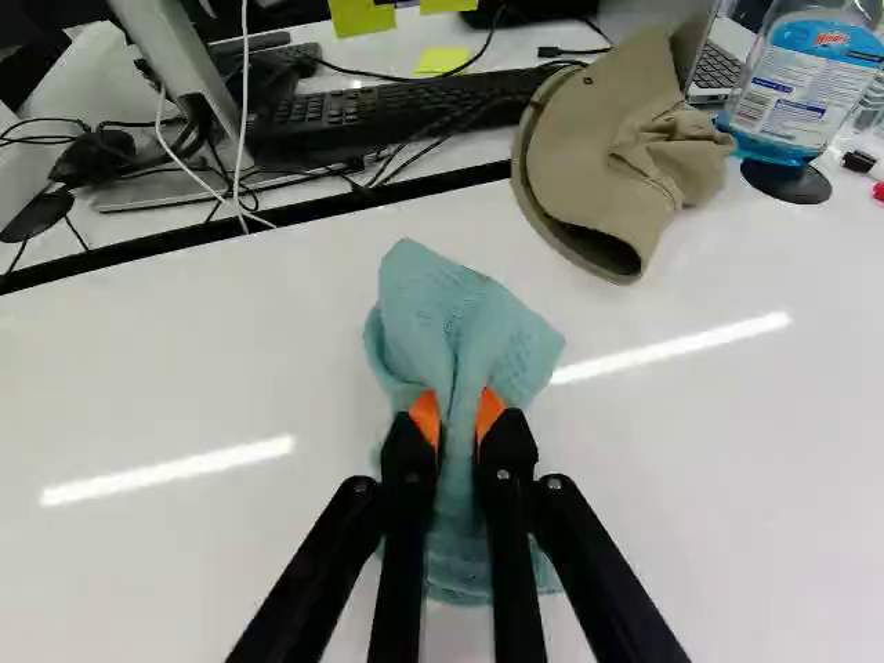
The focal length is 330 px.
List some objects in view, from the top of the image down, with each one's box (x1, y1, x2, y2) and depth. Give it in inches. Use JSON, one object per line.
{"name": "silver laptop", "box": [598, 0, 756, 105], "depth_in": 18.0}
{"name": "beige hat", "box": [511, 28, 735, 283], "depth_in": 13.1}
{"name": "black keyboard", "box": [692, 43, 742, 90], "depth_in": 16.8}
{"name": "yellow sticky note", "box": [414, 47, 471, 75], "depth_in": 20.4}
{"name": "black keyboard", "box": [249, 66, 557, 163], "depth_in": 14.2}
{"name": "black computer mouse", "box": [48, 130, 137, 186], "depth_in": 14.8}

